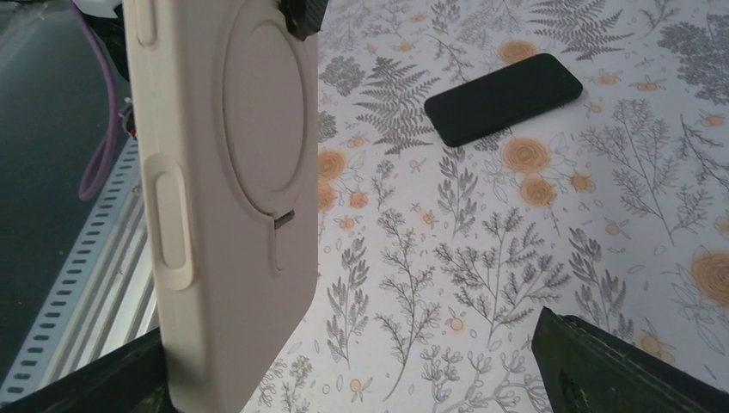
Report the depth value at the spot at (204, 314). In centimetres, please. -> 7.5 cm
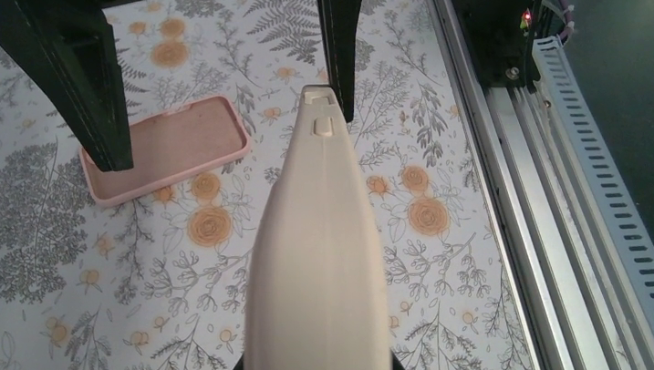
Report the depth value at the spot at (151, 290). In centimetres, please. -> 32.1 cm
